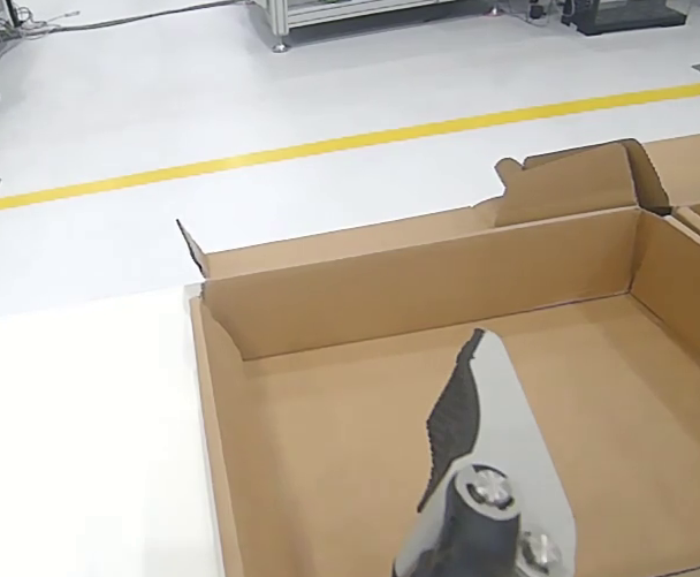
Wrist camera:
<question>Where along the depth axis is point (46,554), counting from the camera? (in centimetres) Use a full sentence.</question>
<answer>Relative to the camera, point (46,554) sits at a depth of 28.9 centimetres.</answer>
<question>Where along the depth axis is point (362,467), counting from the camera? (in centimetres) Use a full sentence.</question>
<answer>Relative to the camera, point (362,467) sits at a depth of 34.1 centimetres.</answer>
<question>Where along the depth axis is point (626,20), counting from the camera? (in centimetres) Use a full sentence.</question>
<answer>Relative to the camera, point (626,20) sits at a depth of 307.3 centimetres.</answer>
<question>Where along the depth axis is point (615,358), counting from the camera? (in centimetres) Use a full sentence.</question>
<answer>Relative to the camera, point (615,358) sits at a depth of 42.0 centimetres.</answer>
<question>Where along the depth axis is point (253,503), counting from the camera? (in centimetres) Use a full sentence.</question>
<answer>Relative to the camera, point (253,503) sits at a depth of 26.8 centimetres.</answer>
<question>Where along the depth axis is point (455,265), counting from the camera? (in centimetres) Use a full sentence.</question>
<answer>Relative to the camera, point (455,265) sits at a depth of 42.5 centimetres.</answer>
